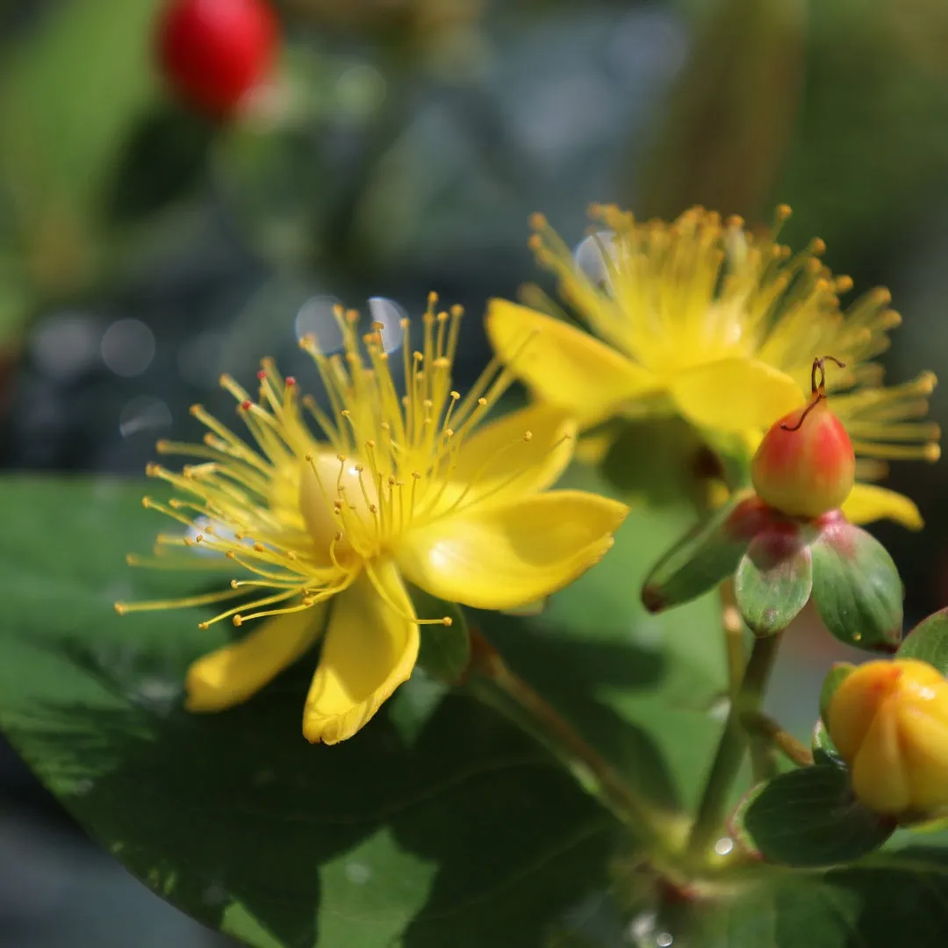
[request] How far back from the lens is the green stem at pixel [732, 746] (centimetres)?
[reply] 11.8
[request] The green sepal at pixel [813, 820] is how far from the camera (centimetres)?
[reply] 10.8
[request] Estimate how far from the lens the yellow petal at pixel [512, 549] is. Measure in centimetres.
[reply] 11.9
[request] Going by depth from the camera, is the green leaf at pixel [627, 659] the nearer one relative to the spot at pixel [476, 589]?
[reply] nope
[request] Please tell me the depth of the yellow flower at pixel [369, 518] as seen from the camera. Measure in centimetres.
[reply] 12.1
